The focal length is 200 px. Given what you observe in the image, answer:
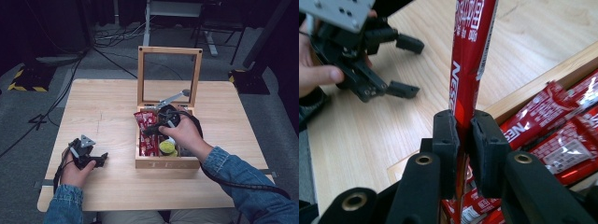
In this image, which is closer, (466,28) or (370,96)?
(466,28)

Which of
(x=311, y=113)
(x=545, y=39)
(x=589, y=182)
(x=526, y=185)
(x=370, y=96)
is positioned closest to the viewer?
(x=526, y=185)

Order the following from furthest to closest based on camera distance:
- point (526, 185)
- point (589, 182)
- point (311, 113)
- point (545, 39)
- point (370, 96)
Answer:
point (311, 113) → point (545, 39) → point (370, 96) → point (589, 182) → point (526, 185)

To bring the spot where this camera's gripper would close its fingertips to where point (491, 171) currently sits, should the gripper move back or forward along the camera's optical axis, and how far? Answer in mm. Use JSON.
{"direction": "back", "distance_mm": 37}

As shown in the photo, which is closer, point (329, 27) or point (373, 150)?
point (329, 27)

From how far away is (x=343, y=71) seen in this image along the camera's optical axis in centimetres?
23.1

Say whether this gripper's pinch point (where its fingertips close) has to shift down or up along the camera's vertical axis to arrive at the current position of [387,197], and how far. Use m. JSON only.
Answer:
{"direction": "down", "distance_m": 0.020}

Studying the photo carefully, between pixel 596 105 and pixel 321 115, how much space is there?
0.361m

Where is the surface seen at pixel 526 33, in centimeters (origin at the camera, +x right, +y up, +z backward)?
(10.7, 10.8, -27.9)

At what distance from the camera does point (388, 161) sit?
10.05 inches

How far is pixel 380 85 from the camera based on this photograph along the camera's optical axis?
24.4cm

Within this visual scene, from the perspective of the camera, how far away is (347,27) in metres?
0.203

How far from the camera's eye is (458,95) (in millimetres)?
89

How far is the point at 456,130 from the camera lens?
0.310 feet

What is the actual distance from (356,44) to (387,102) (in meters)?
0.091

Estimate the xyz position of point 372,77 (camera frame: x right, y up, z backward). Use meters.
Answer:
(-0.092, 0.042, -0.243)

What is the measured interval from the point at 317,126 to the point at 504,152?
13.09 inches

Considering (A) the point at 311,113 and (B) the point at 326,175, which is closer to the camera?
(B) the point at 326,175

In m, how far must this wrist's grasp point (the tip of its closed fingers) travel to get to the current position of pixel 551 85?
0.091

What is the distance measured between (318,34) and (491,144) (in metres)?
0.228

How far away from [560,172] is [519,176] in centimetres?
9.4

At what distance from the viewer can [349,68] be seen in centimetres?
23.8

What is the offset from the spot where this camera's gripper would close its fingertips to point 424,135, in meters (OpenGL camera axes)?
(-0.036, -0.024, -0.143)

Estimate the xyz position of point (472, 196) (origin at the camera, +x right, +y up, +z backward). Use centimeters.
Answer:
(1.9, -6.9, -16.5)

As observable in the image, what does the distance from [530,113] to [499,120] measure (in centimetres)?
2.4

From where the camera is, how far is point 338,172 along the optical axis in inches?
10.60

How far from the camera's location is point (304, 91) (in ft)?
0.823
